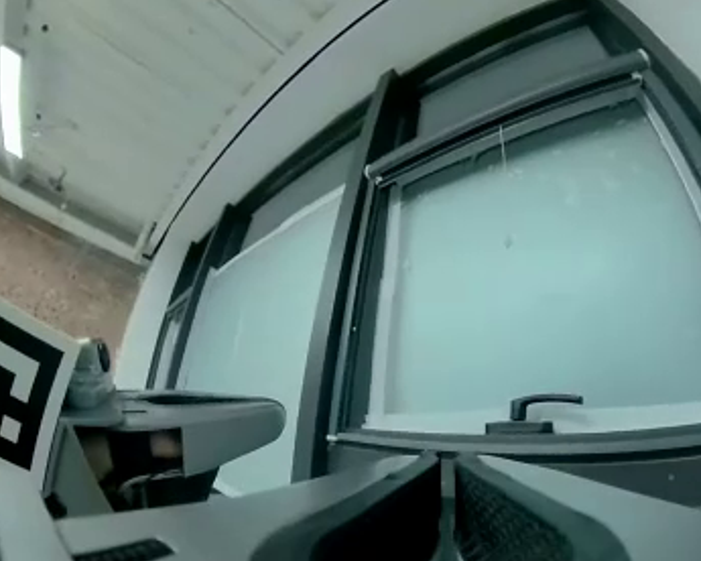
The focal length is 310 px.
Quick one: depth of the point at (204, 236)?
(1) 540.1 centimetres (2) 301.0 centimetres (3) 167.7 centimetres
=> 2
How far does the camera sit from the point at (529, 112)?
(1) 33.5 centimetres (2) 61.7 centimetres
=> 2
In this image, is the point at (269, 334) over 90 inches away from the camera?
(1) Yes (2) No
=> 2
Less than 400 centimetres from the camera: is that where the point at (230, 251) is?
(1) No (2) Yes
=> 2
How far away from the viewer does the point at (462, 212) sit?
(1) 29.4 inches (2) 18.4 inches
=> 1
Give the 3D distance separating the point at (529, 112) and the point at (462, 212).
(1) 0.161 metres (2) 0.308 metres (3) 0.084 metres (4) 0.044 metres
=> 2
